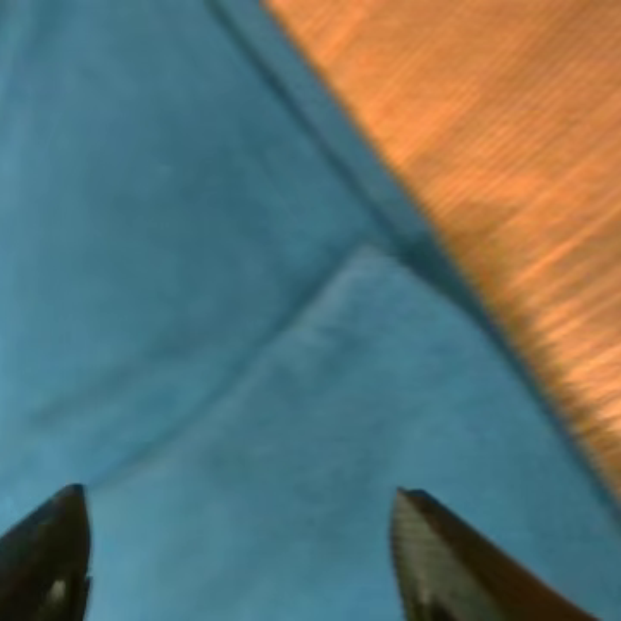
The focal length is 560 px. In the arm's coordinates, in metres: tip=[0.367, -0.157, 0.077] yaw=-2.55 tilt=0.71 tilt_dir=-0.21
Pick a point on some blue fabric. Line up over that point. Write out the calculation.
Blue fabric: at (123, 313)
Where the gripper would land: (404, 438)
Offset right in the picture ≈ -0.120 m
Offset up in the picture ≈ 0.040 m
Picture right, in the arm's axes = (cos(yaw), sin(yaw)) = (cos(-2.55), sin(-2.55)) = (-0.830, -0.558)
Picture up, in the arm's axes = (-sin(yaw), cos(yaw)) = (0.558, -0.830)
Move = offset right × picture right + offset up × picture up = -0.120 × (-0.830, -0.558) + 0.040 × (0.558, -0.830) = (0.122, 0.034) m
New position = tip + move = (0.367, -0.157) + (0.122, 0.034) = (0.489, -0.123) m
Length of the move = √(0.122² + 0.034²) = 0.127 m
Lined up before the move (within 0.02 m)? 0.127 ≥ 0.02, so no
